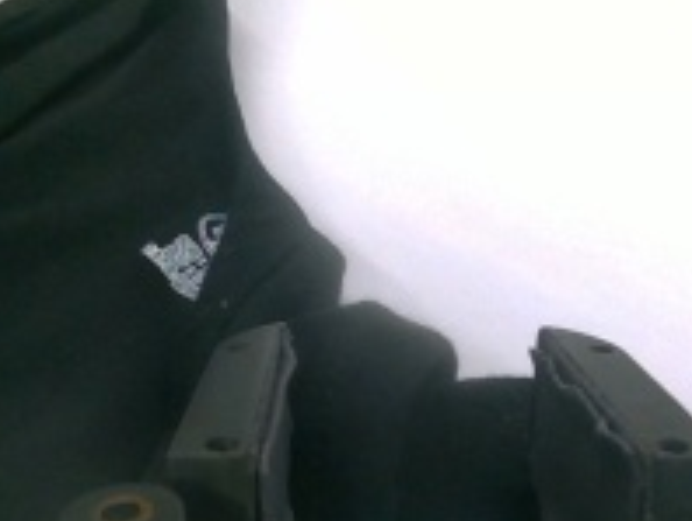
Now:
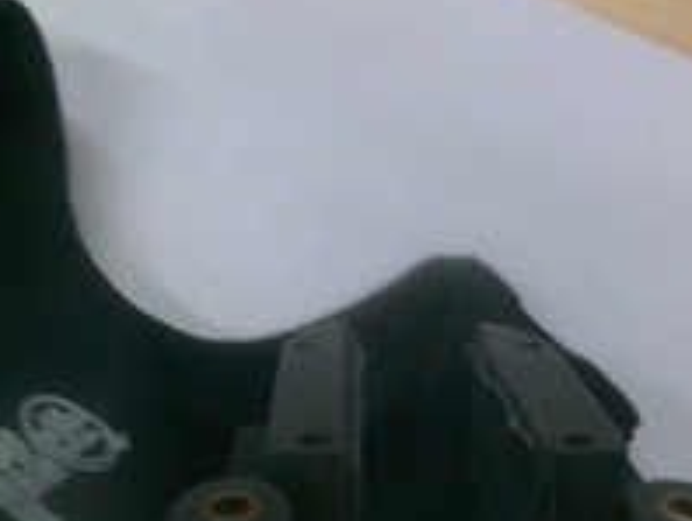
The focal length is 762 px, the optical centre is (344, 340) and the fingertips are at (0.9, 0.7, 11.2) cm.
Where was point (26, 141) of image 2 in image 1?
[192, 15]
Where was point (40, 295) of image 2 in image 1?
[200, 139]
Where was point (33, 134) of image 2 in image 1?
[198, 9]
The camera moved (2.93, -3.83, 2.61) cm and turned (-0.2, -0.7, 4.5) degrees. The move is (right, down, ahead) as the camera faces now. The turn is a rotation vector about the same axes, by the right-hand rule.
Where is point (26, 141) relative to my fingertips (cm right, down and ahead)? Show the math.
Match in image 1: (192, 15)
Lens distortion: small
Without the rotation = (192, 15) rotated by (0.2, 0.7, -4.5) degrees = (176, 25)
Shift in x = 176 − 26 = 150 px
Pixels from centre = 176 − 344 = -168 px
Depth = (focal length × move right − pixels from centre × move ahead) / shift = (762 × 2.93 − (-168) × 2.61) / 150 = (2232.66 − (-438.48)) / 150 = 2671.14 / 150 = 17.8 cm
Right of the camera = (x − centre x) × depth / focal length = (26 − 344) × 17.8 / 762 = -7.4 cm
Down from the camera = (y − centre y) × depth / focal length = (141 − 340) × 17.8 / 762 = -4.6 cm
Offset = (right, down, depth) − fingertips = (-7.4, -4.6, 17.8) − (0.9, 0.7, 11.2) = (-8.3, -5.3, 6.6) cm
Is that point where the fingertips would close? no
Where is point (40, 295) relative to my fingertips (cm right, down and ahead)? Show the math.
Match in image 1: (200, 139)
Lens distortion: small
Without the rotation = (200, 139) rotated by (0.2, 0.7, -4.5) degrees = (194, 148)
Shift in x = 194 − 40 = 154 px
Pixels from centre = 194 − 344 = -150 px
Depth = (focal length × move right − pixels from centre × move ahead) / shift = (762 × 2.93 − (-150) × 2.61) / 154 = (2232.66 − (-391.5)) / 154 = 2624.16 / 154 = 17.0 cm
Right of the camera = (x − centre x) × depth / focal length = (40 − 344) × 17.0 / 762 = -6.8 cm
Down from the camera = (y − centre y) × depth / focal length = (295 − 340) × 17.0 / 762 = -1.0 cm
Offset = (right, down, depth) − fingertips = (-6.8, -1.0, 17.0) − (0.9, 0.7, 11.2) = (-7.7, -1.7, 5.8) cm
Is that point where the fingertips would close? no
